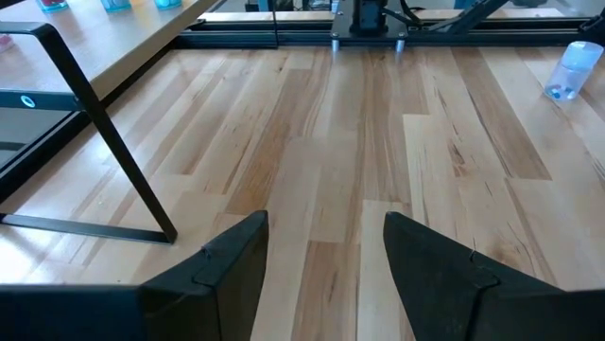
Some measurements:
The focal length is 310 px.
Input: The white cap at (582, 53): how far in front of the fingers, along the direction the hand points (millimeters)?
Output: 269 millimeters
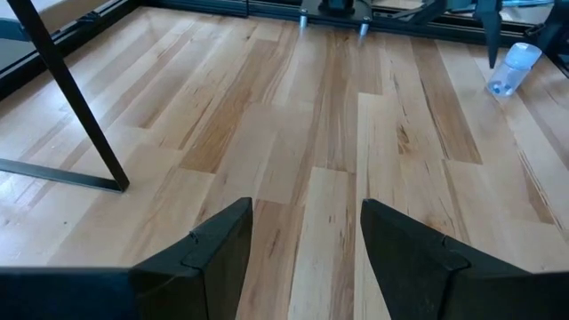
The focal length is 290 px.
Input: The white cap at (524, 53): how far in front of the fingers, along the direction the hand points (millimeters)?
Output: 278 millimeters
